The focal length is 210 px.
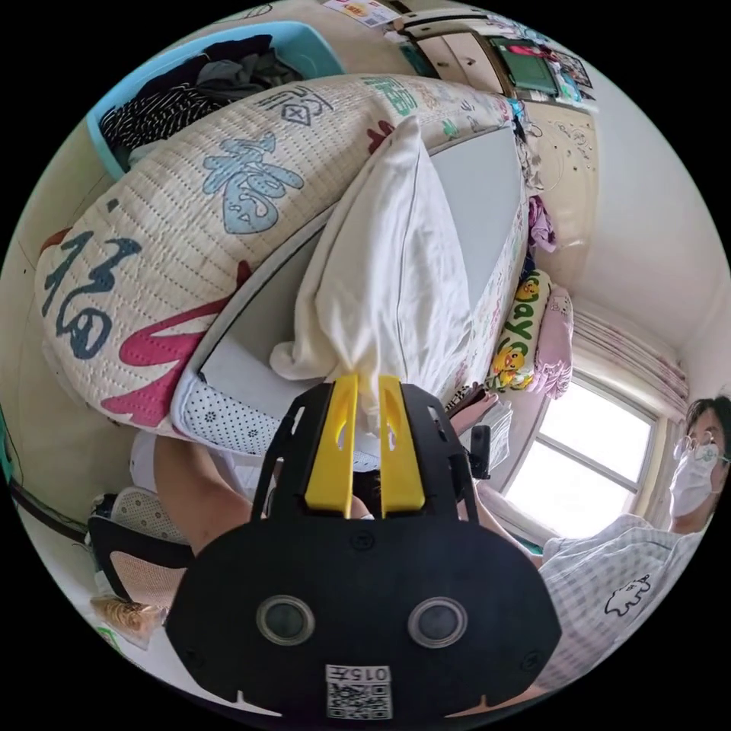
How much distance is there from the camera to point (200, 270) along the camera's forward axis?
111mm

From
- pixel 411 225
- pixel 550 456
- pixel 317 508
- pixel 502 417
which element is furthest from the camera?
pixel 550 456

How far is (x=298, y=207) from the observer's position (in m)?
0.144

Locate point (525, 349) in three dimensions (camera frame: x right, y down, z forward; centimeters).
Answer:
(98.8, -14.9, 112.1)

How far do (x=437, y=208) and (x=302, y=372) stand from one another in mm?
293

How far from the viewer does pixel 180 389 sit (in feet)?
0.394

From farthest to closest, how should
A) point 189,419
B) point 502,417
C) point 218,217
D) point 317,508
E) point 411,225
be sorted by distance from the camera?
point 502,417 > point 411,225 > point 189,419 > point 218,217 > point 317,508

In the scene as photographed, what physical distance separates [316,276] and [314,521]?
0.534 feet

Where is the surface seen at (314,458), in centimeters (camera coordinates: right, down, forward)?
(-2.0, 3.1, 7.4)

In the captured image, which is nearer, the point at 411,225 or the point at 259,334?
the point at 259,334

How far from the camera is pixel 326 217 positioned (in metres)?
0.163

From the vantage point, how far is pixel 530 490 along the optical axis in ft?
4.414

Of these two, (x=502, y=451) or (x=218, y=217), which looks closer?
(x=218, y=217)

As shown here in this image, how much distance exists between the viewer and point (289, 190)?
131 mm

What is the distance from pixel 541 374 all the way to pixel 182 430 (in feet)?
5.306

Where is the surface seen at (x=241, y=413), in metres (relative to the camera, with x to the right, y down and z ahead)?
(-0.108, 0.034, 0.163)

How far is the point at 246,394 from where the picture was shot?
0.159 meters

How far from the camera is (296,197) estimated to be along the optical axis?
0.453 feet

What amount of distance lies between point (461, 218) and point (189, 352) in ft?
1.503

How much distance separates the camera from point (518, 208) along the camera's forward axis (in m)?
0.752

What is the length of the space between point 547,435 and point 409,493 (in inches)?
86.96

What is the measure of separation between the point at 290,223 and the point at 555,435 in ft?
7.550

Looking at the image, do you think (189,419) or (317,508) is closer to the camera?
(317,508)
